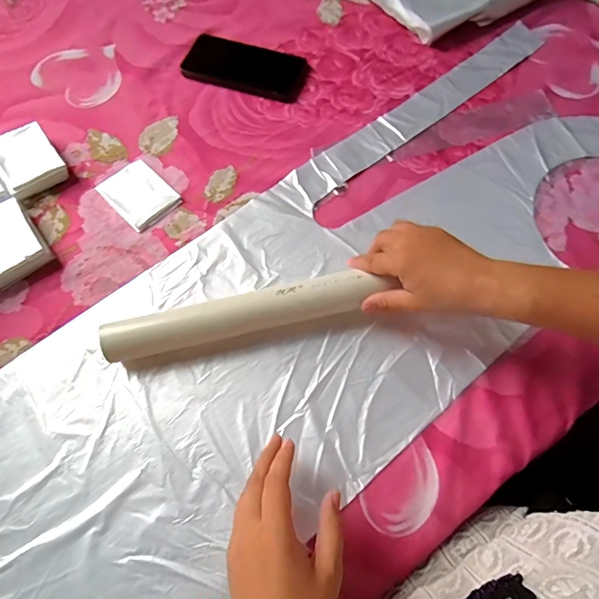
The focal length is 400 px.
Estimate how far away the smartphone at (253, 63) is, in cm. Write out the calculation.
Edge pixels: (186, 54), (304, 83)
Physical span parallel to the image plane ≈ 16.8 cm
Span in pixels = √((304 - 186)² + (83 - 54)²) = 122 px
Distance from the camera = focal length · physical span / span in pixels = 400 · 16.8 / 122 = 55.1 cm
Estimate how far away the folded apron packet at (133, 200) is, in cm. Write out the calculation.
Edge pixels: (117, 172), (162, 216)
Physical span parallel to the image plane ≈ 7.4 cm
Span in pixels = √((162 - 117)² + (216 - 172)²) = 63 px
Distance from the camera = focal length · physical span / span in pixels = 400 · 7.4 / 63 = 47.0 cm
